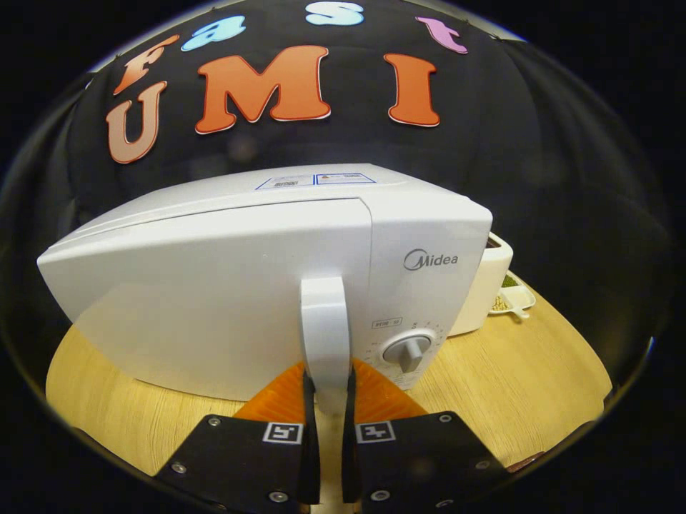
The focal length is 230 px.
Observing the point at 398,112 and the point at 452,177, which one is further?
the point at 452,177

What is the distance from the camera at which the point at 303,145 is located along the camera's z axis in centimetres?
51.0

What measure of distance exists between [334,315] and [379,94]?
628 mm

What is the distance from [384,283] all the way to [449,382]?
0.234 metres

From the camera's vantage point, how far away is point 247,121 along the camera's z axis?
1.490ft

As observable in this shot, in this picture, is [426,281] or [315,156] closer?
[426,281]

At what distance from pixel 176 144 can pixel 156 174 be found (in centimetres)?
12.2

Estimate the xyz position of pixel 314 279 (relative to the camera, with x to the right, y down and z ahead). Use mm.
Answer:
(-14, 13, 114)

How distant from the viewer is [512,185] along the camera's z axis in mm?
613

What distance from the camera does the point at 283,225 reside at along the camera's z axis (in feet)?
0.329

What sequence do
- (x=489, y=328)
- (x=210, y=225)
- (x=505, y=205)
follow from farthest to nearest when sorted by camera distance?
(x=505, y=205) > (x=489, y=328) > (x=210, y=225)

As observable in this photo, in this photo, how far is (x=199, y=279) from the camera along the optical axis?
0.352ft

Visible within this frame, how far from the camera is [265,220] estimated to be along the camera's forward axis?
10.0 centimetres

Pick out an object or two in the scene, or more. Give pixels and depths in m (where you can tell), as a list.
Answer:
- light wooden table [506,385]
- microwave [263,285]: 0.114 m
- white door [199,300]: 0.115 m
- small white dish [517,298]: 0.360 m
- round dial [409,351]: 0.148 m

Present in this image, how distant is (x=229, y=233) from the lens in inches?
3.85

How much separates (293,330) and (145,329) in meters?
0.125

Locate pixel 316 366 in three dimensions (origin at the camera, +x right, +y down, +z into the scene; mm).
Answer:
(-12, 61, 102)

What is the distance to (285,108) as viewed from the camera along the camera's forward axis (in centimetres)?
45.0
